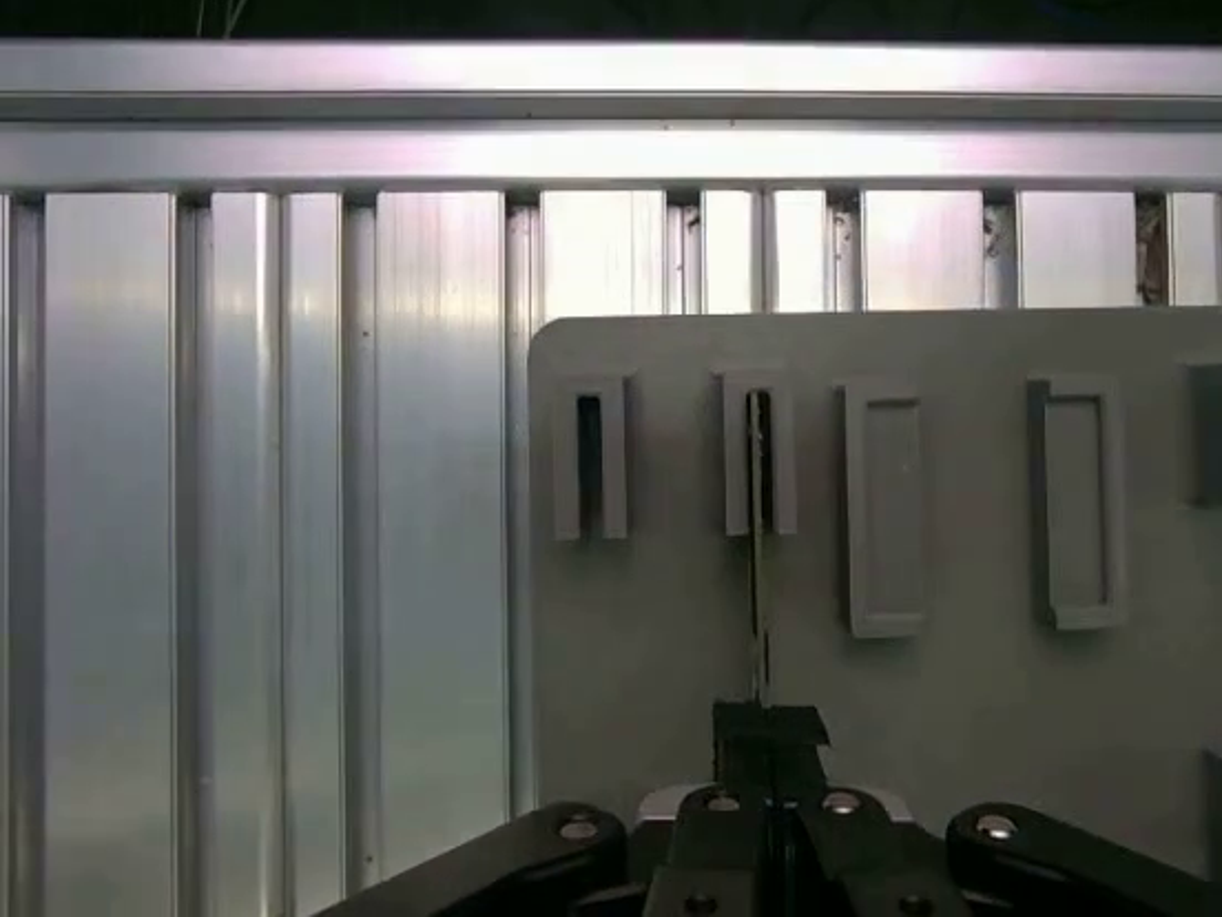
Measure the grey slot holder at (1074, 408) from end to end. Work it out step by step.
Actual size ~ 5.9 cm
Opposite edges: (1073, 375), (1082, 629)
Apparent size = sqrt((1082 - 1073)**2 + (629 - 375)**2) = 254 px
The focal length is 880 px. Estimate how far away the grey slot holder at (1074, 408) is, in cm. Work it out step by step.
Distance = focal length * actual size / apparent size = 880 * 5.9 / 254 = 20.4 cm
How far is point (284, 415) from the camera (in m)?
0.21
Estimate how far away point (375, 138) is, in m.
0.22
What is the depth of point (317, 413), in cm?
21.4
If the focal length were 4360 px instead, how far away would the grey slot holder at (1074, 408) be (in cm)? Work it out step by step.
Distance = focal length * actual size / apparent size = 4360 * 5.9 / 254 = 101.3 cm
